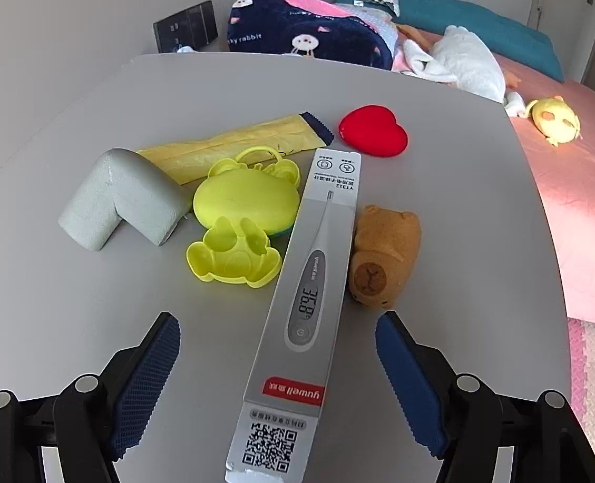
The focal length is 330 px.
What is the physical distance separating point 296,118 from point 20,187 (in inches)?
9.73

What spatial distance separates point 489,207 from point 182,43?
1.720 feet

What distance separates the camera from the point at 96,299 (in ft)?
0.481

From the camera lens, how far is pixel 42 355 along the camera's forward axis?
123 mm

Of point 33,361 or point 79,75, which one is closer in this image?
point 33,361

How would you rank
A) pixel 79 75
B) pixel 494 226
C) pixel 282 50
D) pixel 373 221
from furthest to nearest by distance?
pixel 282 50 > pixel 79 75 > pixel 494 226 > pixel 373 221

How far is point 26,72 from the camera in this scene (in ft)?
0.719

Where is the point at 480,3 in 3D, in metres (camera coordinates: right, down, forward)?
(1.588, -1.999, 1.865)

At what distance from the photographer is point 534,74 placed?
122.2 centimetres

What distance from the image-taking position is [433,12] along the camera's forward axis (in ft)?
4.321

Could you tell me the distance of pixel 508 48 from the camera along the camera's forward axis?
1.281 m

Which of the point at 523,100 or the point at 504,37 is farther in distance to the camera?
the point at 504,37

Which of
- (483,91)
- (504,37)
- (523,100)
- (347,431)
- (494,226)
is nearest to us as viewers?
(347,431)

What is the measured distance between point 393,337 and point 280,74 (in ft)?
0.973

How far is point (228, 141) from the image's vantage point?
0.204 m

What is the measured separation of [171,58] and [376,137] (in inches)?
12.44

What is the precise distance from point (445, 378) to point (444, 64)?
105.8cm

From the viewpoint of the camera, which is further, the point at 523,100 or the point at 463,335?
the point at 523,100

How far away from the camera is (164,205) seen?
0.155 m

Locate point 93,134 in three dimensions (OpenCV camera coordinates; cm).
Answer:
(-18.7, -10.0, 24.6)

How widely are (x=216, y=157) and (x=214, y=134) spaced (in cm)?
5.2

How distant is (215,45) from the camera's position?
21.61 inches

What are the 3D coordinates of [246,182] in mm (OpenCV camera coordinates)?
(-24, -29, 155)
